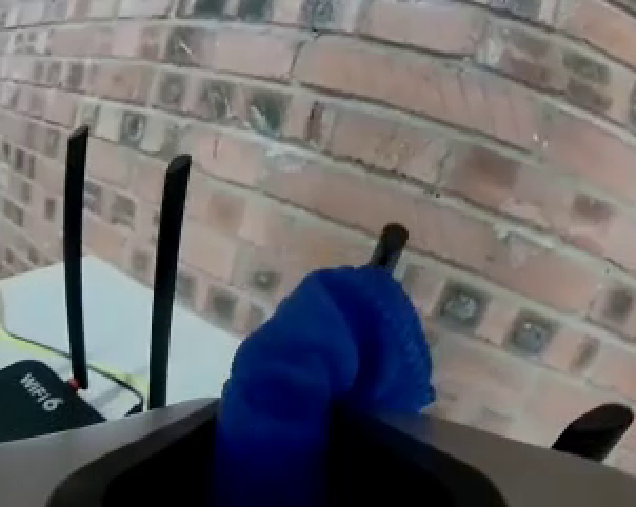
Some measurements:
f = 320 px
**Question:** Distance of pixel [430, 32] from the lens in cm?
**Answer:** I'd estimate 26.7 centimeters.

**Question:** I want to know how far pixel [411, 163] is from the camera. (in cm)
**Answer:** It's roughly 30.2 centimeters from the lens.

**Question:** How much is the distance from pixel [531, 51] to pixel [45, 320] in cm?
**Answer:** 59.3 centimeters

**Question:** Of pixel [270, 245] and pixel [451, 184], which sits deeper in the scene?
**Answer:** Pixel [270, 245], by depth.

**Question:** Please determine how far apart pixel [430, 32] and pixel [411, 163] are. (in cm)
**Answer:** They're about 13.3 centimeters apart.

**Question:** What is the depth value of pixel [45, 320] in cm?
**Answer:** Somewhere near 29.2 centimeters.

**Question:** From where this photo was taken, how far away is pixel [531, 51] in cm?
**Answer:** I'd estimate 24.5 centimeters.

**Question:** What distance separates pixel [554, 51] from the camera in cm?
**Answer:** The camera is 23.8 centimeters from pixel [554, 51].

